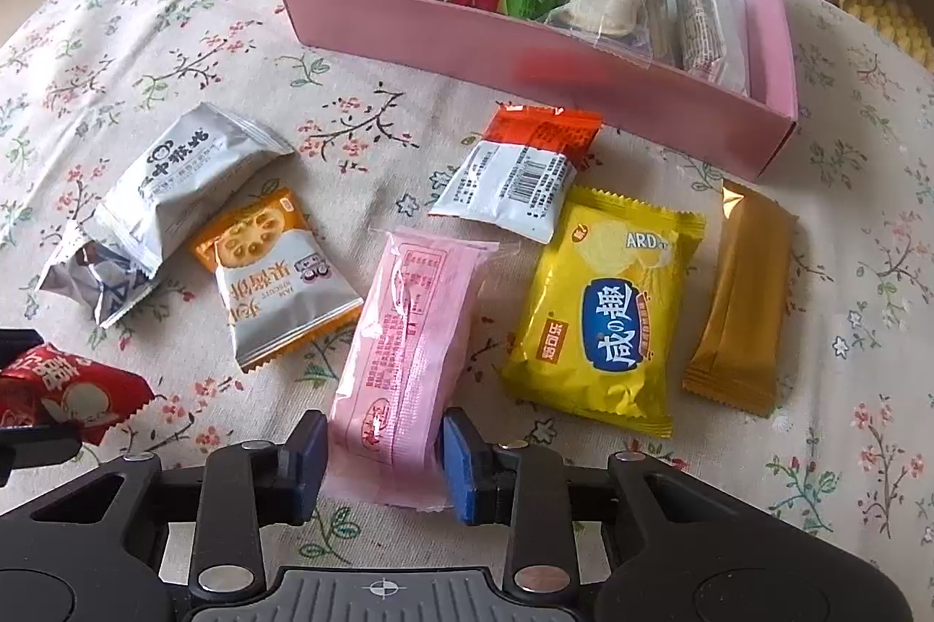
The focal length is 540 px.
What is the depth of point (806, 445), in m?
0.154
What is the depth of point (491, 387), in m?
0.182
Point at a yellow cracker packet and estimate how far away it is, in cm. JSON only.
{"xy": [594, 335], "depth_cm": 16.5}
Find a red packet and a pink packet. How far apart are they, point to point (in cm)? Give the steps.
Red packet: pixel (49, 384), depth ≈ 14.8 cm
Pink packet: pixel (410, 342), depth ≈ 14.3 cm
Difference across the image ≈ 11.6 cm
Depth difference = 14.8 − 14.3 = 0.5 cm
Total distance = √(difference across the image² + depth difference²) = √(11.6² + 0.5²) = 11.6 cm
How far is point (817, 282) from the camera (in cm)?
18.0
